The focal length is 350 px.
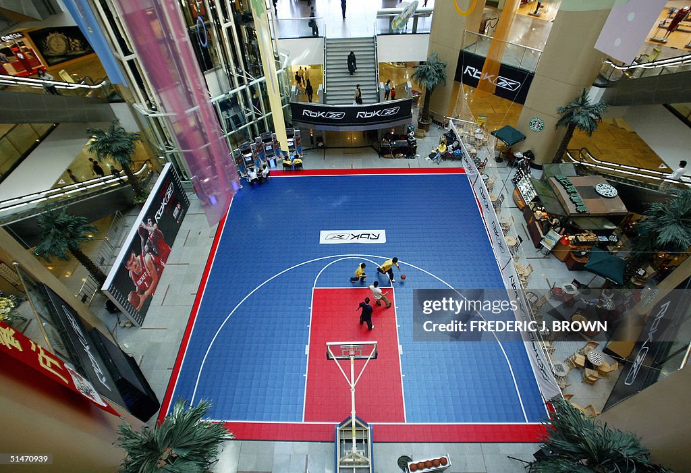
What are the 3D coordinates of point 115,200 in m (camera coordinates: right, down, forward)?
(-10.41, -1.65, 15.91)

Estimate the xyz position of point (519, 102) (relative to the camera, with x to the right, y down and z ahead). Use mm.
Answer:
(8885, -6806, 17875)

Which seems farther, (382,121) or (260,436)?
(382,121)

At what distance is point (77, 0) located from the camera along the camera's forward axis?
39.9 feet

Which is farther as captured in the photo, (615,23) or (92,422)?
(615,23)

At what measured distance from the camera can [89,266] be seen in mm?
12875

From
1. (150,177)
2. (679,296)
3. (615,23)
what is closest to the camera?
(679,296)

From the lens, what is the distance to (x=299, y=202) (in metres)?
17.8

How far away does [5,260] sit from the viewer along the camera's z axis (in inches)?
320

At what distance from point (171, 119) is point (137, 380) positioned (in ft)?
31.0

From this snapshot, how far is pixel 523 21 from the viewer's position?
1881cm

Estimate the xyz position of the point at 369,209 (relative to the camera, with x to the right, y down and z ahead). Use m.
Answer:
(1.18, -1.33, 17.28)

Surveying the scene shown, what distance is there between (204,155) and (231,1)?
23.8 feet

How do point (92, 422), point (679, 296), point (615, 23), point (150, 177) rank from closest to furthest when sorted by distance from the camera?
point (92, 422) → point (679, 296) → point (615, 23) → point (150, 177)

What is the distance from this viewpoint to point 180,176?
59.8 ft

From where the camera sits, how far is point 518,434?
34.7 feet

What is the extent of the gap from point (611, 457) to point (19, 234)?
17517 millimetres

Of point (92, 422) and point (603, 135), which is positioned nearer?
point (92, 422)

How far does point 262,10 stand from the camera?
14477 millimetres

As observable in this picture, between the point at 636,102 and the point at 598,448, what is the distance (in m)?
14.3

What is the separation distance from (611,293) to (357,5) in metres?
21.7

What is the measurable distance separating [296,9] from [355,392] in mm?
23362

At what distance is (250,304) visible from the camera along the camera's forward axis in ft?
45.5
